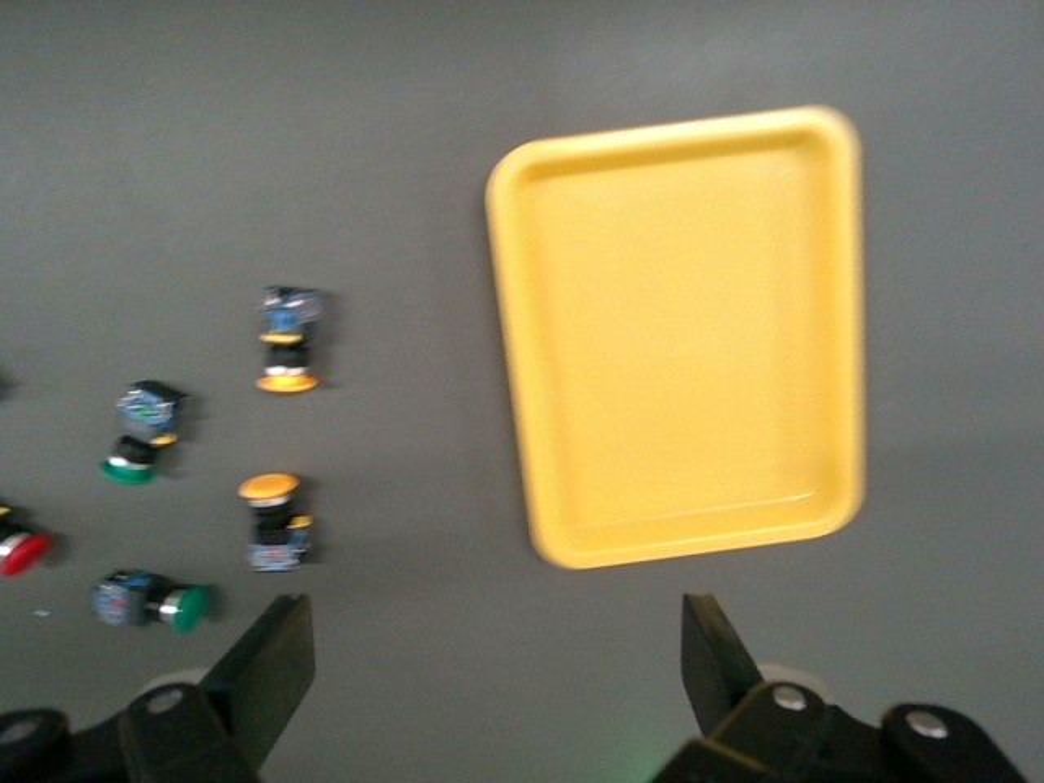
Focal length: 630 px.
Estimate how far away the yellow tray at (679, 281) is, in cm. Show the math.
Real size ~ 33.3 cm
Edges: (666, 126), (718, 549)
Apparent size = sqrt((718 - 666)**2 + (549 - 126)**2) = 426 px
Distance from the camera = focal length * real size / apparent size = 630 * 33.3 / 426 = 49.2 cm
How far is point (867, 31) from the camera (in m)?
0.456
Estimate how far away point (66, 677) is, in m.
0.569
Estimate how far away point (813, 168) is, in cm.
47.2
